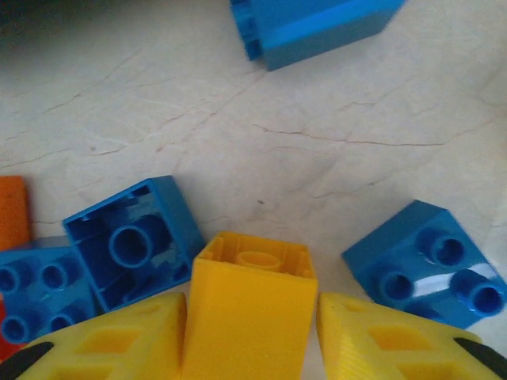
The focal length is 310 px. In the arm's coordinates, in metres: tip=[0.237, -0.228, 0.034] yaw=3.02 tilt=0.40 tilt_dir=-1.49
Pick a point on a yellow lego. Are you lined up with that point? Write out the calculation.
Yellow lego: at (254, 285)
Spot straight below the gripper: (251, 308)
Gap right in the picture ≈ 0.002 m
Gap up in the picture ≈ 0.013 m
Picture right, in the arm's axes = (cos(yaw), sin(yaw)) = (cos(3.02), sin(3.02)) = (-0.993, 0.121)
Picture up, in the arm's axes = (-sin(yaw), cos(yaw)) = (-0.121, -0.993)
Move = gap right × picture right + gap up × picture up = 0.002 × (-0.993, 0.121) + 0.013 × (-0.121, -0.993) = (-0.004, -0.013) m
New position = tip + move = (0.237, -0.228) + (-0.004, -0.013) = (0.233, -0.241) m
Length of the move = √((-0.004)² + (-0.013)²) = 0.014 m
Lined up (within 0.02 m)? 0.014 < 0.02, so yes
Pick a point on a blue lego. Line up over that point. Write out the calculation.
Blue lego: at (417, 265)
Spot straight below the gripper: (251, 308)
Gap right in the picture ≈ 0.048 m
Gap up in the picture ≈ 0.014 m
Picture right, in the arm's axes = (cos(yaw), sin(yaw)) = (cos(3.02), sin(3.02)) = (-0.993, 0.121)
Picture up, in the arm's axes = (-sin(yaw), cos(yaw)) = (-0.121, -0.993)
Move = gap right × picture right + gap up × picture up = 0.048 × (-0.993, 0.121) + 0.014 × (-0.121, -0.993) = (-0.049, -0.008) m
New position = tip + move = (0.237, -0.228) + (-0.049, -0.008) = (0.188, -0.236) m
Length of the move = √((-0.049)² + (-0.008)²) = 0.050 m
Lined up before the move (within 0.02 m)? 0.050 ≥ 0.02, so no
